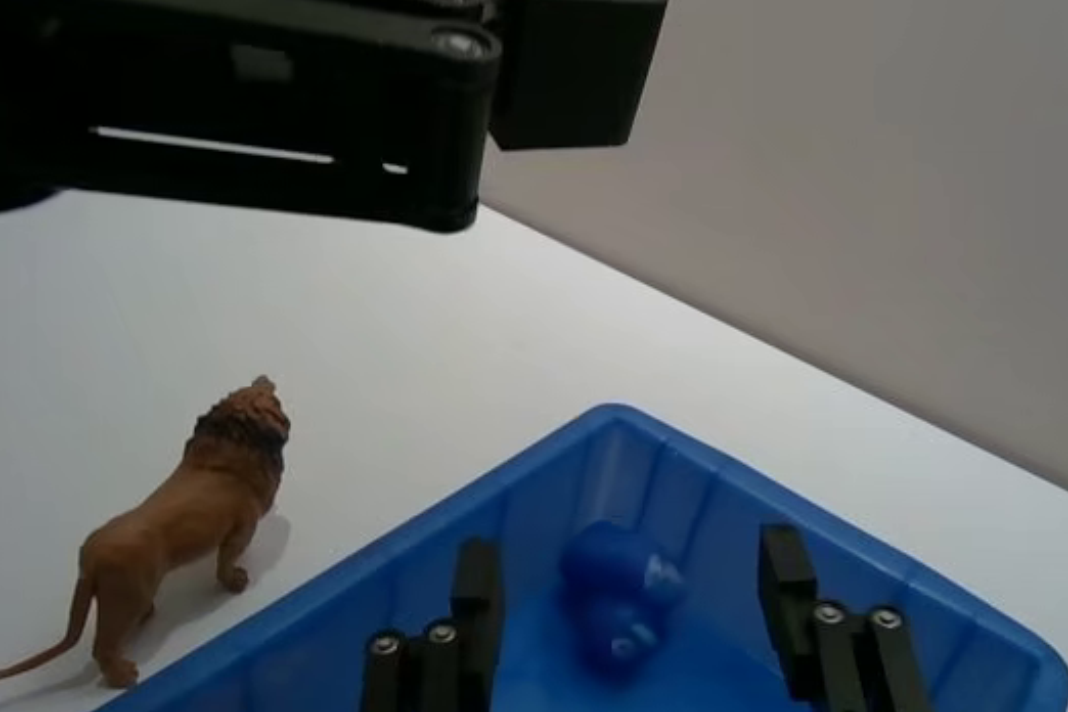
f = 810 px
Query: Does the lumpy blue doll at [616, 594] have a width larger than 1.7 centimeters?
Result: Yes
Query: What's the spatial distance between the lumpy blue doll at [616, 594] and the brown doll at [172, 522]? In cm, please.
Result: 14.9 centimeters
